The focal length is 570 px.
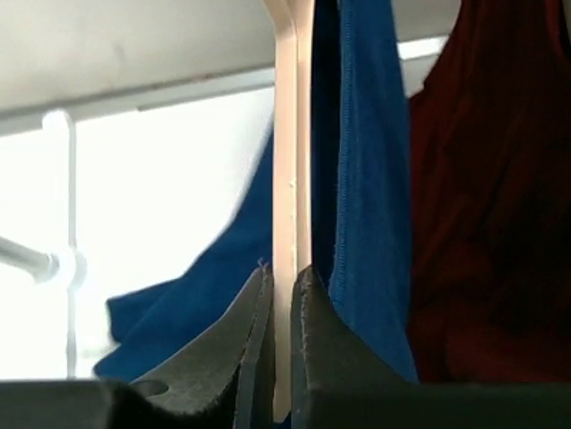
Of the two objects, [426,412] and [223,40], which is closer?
[426,412]

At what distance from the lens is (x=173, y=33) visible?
0.608 meters

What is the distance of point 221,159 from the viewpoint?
24.57 inches

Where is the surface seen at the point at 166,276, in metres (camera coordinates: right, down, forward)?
(-0.124, 0.065, 0.596)

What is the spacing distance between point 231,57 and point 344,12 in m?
0.496

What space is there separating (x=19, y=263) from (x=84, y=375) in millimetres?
133

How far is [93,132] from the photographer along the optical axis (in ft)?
2.192

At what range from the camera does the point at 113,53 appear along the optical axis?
24.86 inches

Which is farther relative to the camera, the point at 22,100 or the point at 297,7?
the point at 22,100

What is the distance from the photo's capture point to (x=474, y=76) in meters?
0.423

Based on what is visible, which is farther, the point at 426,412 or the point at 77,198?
the point at 77,198

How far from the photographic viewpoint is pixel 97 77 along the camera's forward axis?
2.202 feet

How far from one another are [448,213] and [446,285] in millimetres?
65

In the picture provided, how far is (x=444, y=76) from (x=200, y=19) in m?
0.260

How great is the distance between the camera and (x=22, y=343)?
1.988 feet

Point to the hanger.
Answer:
[294, 70]

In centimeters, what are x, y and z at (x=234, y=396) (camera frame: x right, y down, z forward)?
(-0.6, 2.3, 7.2)

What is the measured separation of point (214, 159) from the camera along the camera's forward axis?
0.626 metres
